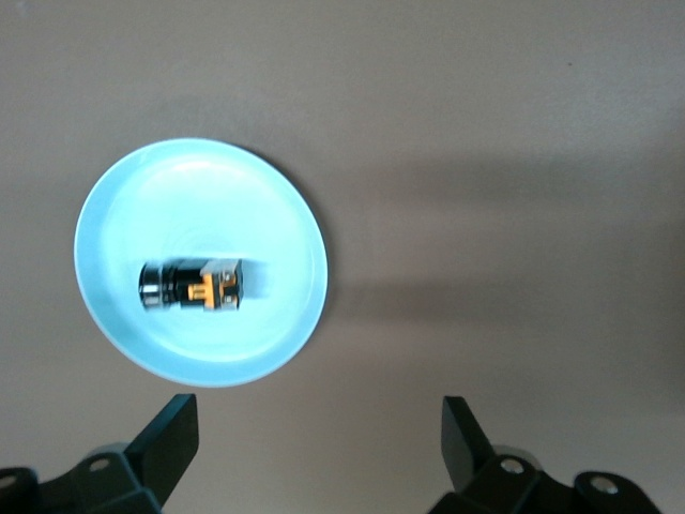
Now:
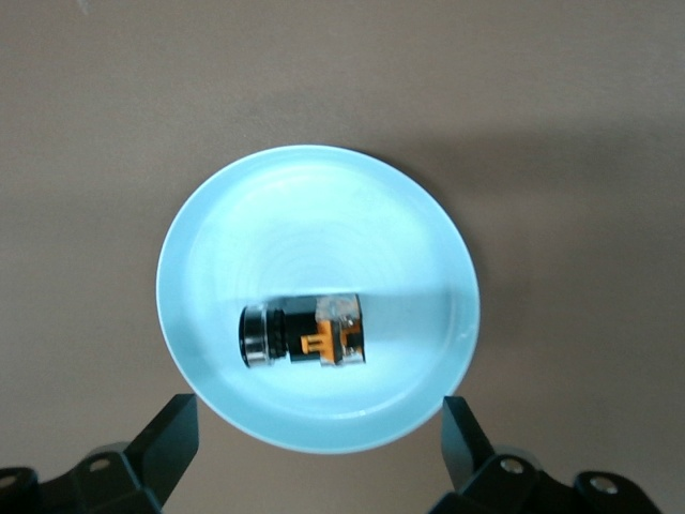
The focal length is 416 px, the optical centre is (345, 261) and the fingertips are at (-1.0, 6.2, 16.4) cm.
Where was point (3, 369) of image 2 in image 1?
out of view
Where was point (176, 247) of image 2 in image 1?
[93, 213]
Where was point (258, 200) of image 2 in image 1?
[163, 180]
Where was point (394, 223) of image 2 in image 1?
[271, 206]
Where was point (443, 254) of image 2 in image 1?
[305, 233]
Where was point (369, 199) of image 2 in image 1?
[252, 186]
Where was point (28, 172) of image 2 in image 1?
out of view
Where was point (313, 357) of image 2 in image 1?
[198, 304]
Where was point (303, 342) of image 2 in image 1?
[190, 290]
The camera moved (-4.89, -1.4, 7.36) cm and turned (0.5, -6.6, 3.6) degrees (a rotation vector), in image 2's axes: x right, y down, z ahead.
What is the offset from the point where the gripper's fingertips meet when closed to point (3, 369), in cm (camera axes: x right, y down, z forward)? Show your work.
Match in image 1: out of view, so can't triangulate
Estimated depth ≈ 29.5 cm
Right of the camera ≈ -24.5 cm
Down from the camera ≈ 7.8 cm
From the fingertips = (right, down, depth) − fingertips = (-24.5, 7.8, 29.5) − (-1.0, 6.2, 16.4) = (-23.5, 1.6, 13.1) cm
Between the fingers? no
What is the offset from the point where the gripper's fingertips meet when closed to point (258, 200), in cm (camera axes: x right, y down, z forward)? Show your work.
Match in image 1: (163, 180)
Lens distortion: small
Corrected for the turn = (163, 180) rotated by (-0.5, 6.6, -3.6) degrees = (213, 197)
Parallax in x = 213 − 258 = -45 px
Pixels from centre = 213 − 345 = -132 px
Depth = (focal length × move right − pixels from centre × move ahead) / parallax = (416 × (-4.89) − (-132) × 7.36) / (-45) = (-2034.24 − (-971.52)) / (-45) = -1062.72 / (-45) = 23.6 cm
Right of the camera = (x − centre x) × depth / focal length = (258 − 345) × 23.6 / 416 = -4.9 cm
Down from the camera = (y − centre y) × depth / focal length = (200 − 261) × 23.6 / 416 = -3.5 cm
From the fingertips = (right, down, depth) − fingertips = (-4.9, -3.5, 23.6) − (-1.0, 6.2, 16.4) = (-3.9, -9.7, 7.2) cm
Between the fingers? no
